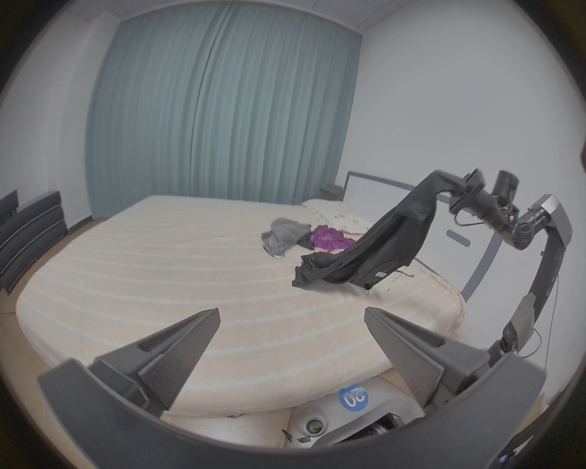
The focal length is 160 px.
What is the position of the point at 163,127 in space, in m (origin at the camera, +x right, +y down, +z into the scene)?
(-1.344, -1.109, 1.157)

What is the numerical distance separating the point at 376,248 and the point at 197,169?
1.79m

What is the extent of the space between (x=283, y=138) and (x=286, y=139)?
0.105 ft

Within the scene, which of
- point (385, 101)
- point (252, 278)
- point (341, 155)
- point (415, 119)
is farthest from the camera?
point (341, 155)

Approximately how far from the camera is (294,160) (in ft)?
5.57

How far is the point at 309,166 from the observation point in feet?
5.93

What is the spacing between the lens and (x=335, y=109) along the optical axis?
60.12 inches

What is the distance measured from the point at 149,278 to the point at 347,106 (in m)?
2.33

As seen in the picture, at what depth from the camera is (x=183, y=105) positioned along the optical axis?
1.12 meters

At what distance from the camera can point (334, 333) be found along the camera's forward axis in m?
0.38

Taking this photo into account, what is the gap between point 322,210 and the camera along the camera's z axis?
1.30m

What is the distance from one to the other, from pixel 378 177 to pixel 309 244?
93.8 centimetres

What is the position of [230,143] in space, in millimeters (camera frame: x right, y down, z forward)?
(-650, -942, 1449)

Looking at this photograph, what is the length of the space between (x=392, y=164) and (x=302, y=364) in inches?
54.87

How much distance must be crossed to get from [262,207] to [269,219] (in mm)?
300

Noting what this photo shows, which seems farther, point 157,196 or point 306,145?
point 306,145

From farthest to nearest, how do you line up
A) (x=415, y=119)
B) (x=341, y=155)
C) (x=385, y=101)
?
(x=341, y=155), (x=385, y=101), (x=415, y=119)

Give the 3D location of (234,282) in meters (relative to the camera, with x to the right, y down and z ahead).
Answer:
(-0.191, 0.159, 0.494)

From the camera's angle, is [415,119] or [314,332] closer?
[314,332]

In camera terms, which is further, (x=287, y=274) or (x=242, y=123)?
(x=242, y=123)

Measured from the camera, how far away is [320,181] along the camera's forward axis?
1939 millimetres

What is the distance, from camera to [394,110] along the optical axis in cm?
97.7

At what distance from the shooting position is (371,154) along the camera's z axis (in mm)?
1297
